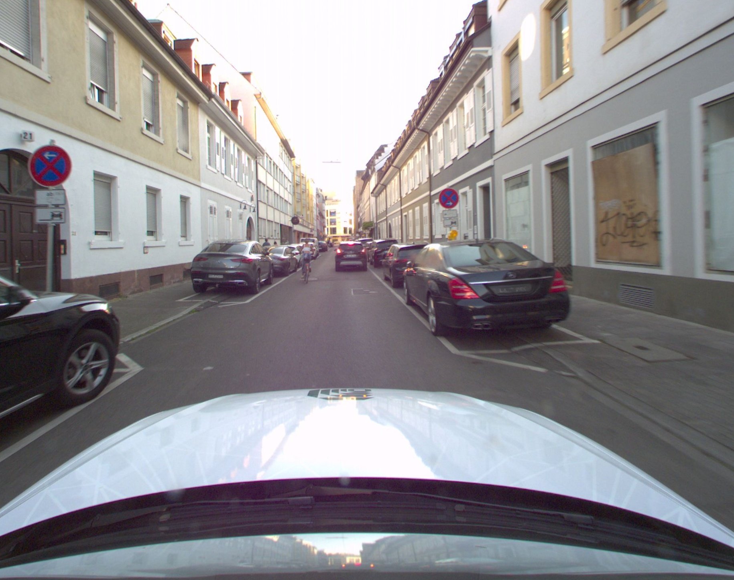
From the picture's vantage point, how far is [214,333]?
6861mm

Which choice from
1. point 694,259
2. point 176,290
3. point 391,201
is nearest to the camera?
point 694,259

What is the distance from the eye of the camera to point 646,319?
6.79 m

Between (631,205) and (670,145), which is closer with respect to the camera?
(670,145)

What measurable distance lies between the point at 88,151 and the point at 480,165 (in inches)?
497

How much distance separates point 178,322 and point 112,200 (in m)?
4.81

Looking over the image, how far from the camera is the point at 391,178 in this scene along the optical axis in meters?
39.1

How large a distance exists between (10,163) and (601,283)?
476 inches

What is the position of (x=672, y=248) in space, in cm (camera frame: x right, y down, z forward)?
(486, -70, 668)

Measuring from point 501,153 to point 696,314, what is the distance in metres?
8.20

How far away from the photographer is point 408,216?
1231 inches

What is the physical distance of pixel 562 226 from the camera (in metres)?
10.4

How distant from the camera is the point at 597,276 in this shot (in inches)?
339

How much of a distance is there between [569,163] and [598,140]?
1067mm

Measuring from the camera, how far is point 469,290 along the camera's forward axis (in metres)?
5.61

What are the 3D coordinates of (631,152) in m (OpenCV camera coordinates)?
(4.71, -2.46, 7.19)

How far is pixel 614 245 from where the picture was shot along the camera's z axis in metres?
8.04

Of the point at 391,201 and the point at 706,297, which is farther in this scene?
the point at 391,201

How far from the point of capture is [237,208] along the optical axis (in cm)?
2230

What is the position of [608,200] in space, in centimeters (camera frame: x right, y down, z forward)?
(475, -178, 803)

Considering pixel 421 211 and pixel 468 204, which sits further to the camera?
pixel 421 211

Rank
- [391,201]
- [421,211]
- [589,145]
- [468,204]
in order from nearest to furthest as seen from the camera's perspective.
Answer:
[589,145], [468,204], [421,211], [391,201]

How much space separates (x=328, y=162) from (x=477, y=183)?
12.7 meters
